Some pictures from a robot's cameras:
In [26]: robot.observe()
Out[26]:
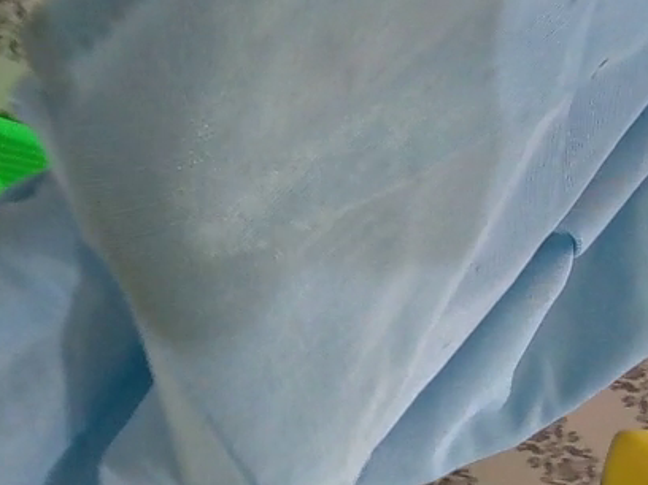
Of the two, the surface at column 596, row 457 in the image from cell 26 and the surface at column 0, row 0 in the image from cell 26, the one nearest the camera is the surface at column 0, row 0 in the image from cell 26.
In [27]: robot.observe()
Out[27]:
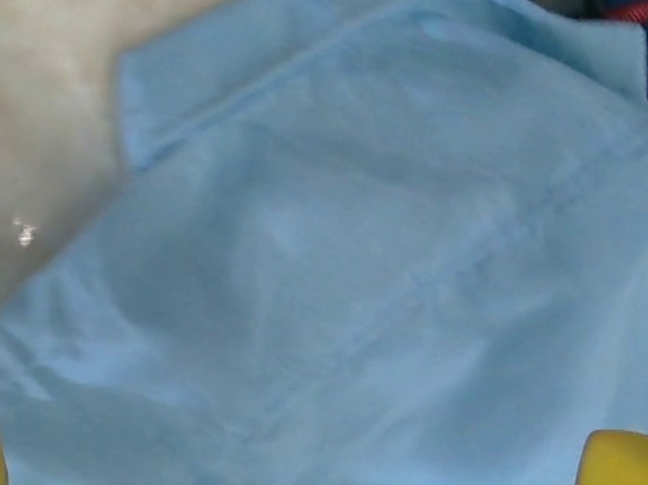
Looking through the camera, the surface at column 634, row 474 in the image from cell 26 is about 90mm away.
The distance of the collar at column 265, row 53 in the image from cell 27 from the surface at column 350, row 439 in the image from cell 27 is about 150mm.
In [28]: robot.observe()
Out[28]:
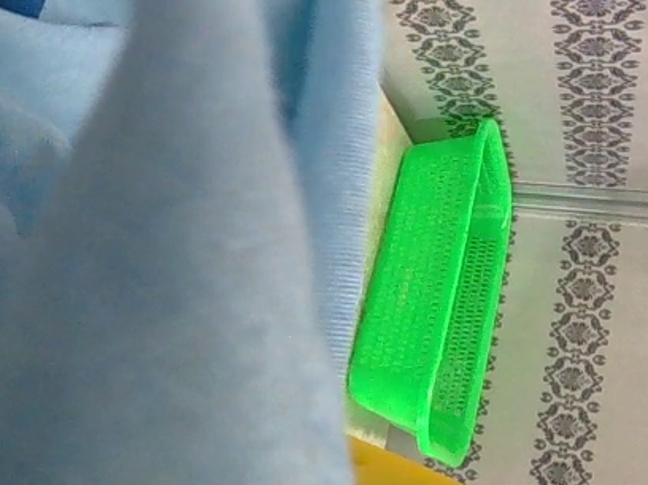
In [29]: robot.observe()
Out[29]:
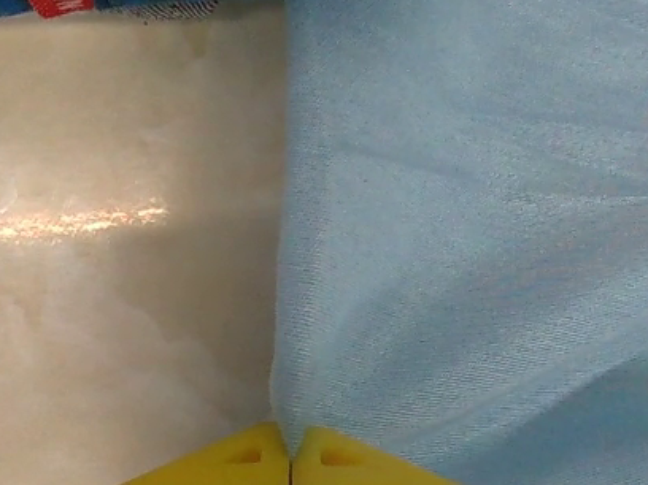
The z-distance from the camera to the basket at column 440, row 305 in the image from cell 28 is 618mm.
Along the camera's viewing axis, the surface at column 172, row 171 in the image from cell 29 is 146mm out.
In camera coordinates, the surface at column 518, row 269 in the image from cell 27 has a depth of 250mm.
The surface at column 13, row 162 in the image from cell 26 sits 705mm from the camera.
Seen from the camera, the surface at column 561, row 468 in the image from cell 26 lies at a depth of 777mm.
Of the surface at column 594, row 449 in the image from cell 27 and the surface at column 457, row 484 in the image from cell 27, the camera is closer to the surface at column 594, row 449 in the image from cell 27.
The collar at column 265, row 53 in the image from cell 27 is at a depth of 228mm.
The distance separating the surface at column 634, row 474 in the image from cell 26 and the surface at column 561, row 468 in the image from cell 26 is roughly 768mm.
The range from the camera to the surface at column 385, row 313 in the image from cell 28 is 665mm.
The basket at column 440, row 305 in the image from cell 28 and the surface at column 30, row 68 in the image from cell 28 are 498mm apart.
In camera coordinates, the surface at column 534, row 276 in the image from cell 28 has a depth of 881mm.
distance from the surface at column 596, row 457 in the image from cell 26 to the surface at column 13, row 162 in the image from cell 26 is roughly 776mm
